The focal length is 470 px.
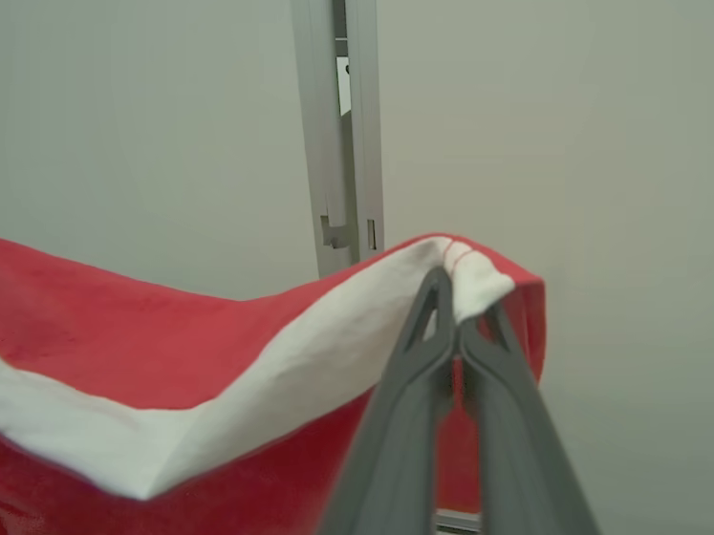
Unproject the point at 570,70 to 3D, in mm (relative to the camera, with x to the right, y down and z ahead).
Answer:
(198, -184, 407)

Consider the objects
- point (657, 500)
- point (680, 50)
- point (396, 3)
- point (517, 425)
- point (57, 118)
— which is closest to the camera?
point (517, 425)

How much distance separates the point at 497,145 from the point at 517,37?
102mm

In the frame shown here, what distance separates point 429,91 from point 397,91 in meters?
0.033

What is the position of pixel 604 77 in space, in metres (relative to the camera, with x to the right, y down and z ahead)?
(0.227, -0.175, 0.398)

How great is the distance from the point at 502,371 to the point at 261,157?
0.506m

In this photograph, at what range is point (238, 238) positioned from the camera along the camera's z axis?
59.3cm

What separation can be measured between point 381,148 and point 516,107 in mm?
145

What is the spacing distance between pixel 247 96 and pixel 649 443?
23.45 inches

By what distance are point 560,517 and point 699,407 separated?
560mm

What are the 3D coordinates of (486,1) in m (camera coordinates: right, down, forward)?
(0.119, -0.246, 0.412)

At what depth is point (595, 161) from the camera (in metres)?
0.425

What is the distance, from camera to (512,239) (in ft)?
1.577

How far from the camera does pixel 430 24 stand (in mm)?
436

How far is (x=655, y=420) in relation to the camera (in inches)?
19.48

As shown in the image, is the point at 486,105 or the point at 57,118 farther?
the point at 57,118

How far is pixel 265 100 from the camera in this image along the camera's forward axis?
0.519 metres

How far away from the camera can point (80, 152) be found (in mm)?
624

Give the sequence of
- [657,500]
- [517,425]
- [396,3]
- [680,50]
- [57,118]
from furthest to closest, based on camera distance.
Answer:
[57,118], [657,500], [396,3], [680,50], [517,425]

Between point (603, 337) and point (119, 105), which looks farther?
point (119, 105)

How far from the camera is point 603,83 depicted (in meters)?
0.400

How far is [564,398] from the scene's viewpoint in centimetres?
52.4
